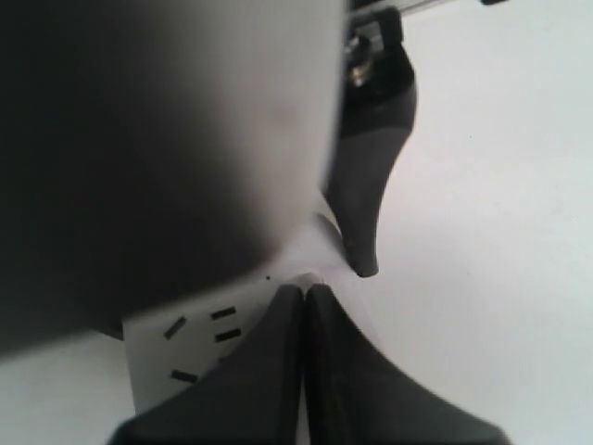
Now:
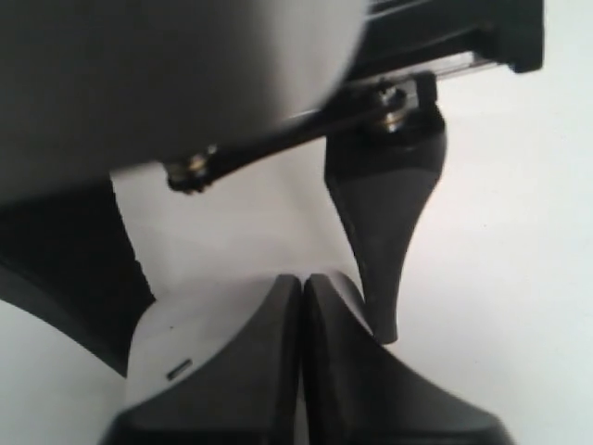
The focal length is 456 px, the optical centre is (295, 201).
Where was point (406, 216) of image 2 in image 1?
moved
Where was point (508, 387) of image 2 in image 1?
[534, 250]
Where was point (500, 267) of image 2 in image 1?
[524, 123]
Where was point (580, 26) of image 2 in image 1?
out of view
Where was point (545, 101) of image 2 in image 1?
out of view
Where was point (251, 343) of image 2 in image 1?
on the gripper
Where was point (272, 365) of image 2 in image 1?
on the gripper
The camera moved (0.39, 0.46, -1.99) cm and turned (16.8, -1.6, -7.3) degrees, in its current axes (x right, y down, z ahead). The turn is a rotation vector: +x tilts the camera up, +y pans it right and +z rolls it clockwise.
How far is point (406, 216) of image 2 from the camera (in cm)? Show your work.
Match in image 1: it moved, so can't triangulate
Depth ≈ 10.0 cm
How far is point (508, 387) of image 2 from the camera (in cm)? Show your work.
Match in image 1: (534, 250)
Lens distortion: small
Corrected for the turn = (534, 250) rotated by (-16.8, 1.6, 7.3) degrees = (555, 431)
Parallax in x = 555 − 508 = 47 px
Pixels from centre = 555 − 295 = 260 px
Depth = (focal length × move right − pixels from centre × move ahead) / parallax = (456 × 0.39 − 260 × (-1.99)) / 47 = (177.84 − (-517.4)) / 47 = 695.24 / 47 = 14.8 cm
